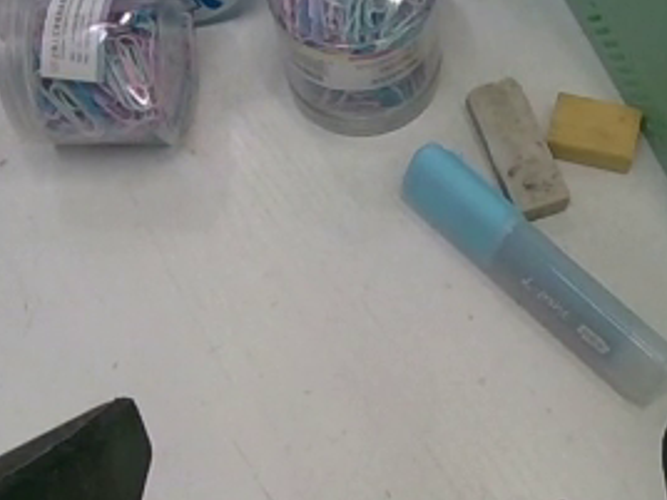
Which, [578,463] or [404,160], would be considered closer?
[578,463]

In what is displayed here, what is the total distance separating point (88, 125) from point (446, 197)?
12.7 cm

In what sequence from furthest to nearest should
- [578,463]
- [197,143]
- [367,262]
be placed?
1. [197,143]
2. [367,262]
3. [578,463]

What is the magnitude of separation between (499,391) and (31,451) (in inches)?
8.83

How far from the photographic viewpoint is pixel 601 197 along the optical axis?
0.353 meters

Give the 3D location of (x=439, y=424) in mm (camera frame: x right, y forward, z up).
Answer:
(36, 325, -59)

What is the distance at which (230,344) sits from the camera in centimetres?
34.6

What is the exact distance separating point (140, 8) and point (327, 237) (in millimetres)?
100

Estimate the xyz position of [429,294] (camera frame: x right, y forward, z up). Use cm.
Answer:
(3.4, 34.5, -1.6)

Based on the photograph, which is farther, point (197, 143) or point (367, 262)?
point (197, 143)

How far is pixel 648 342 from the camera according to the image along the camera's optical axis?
0.310 meters

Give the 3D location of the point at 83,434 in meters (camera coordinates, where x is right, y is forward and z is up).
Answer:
(-0.033, 0.133, -0.025)

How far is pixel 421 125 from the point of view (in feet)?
1.227

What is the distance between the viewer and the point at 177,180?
375mm

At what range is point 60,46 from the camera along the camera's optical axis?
1.107ft

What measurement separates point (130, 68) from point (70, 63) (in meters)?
0.019

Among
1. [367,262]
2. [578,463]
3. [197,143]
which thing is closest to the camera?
[578,463]

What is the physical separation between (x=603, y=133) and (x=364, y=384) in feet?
0.412

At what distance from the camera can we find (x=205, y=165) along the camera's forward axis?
14.82 inches

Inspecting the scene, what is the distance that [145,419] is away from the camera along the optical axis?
338 millimetres

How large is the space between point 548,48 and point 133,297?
0.184 metres

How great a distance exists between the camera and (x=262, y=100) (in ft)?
1.265
